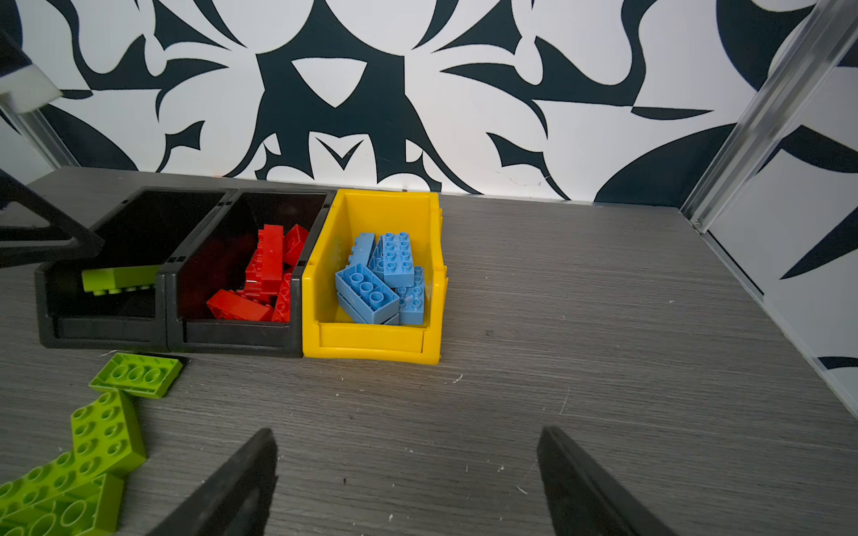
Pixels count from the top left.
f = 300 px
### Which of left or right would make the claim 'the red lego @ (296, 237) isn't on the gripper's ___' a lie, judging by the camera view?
left

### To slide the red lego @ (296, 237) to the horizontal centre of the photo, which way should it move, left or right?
right

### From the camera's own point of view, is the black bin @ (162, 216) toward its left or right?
left

